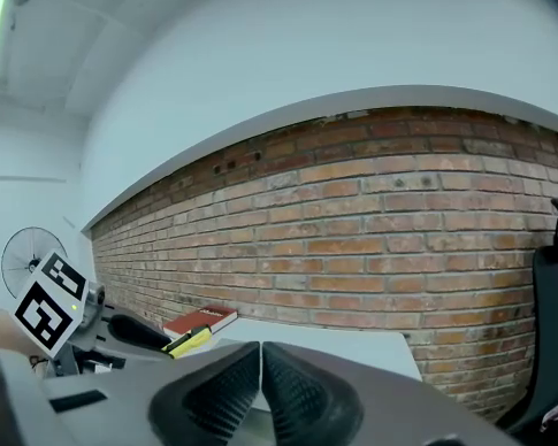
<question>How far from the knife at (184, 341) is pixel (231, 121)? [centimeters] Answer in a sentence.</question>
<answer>A string stretched from pixel (231, 121) to the knife at (184, 341) would measure 57.5 cm.</answer>
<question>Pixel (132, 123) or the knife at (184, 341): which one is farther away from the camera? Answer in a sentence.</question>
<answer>From the camera's viewpoint, the farther of pixel (132, 123) and the knife at (184, 341) is pixel (132, 123).</answer>
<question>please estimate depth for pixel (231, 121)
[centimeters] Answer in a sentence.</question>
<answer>The depth of pixel (231, 121) is 50.3 cm.</answer>
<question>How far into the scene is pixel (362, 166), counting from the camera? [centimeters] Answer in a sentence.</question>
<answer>From where the picture was taken, pixel (362, 166) is about 48.7 cm away.</answer>
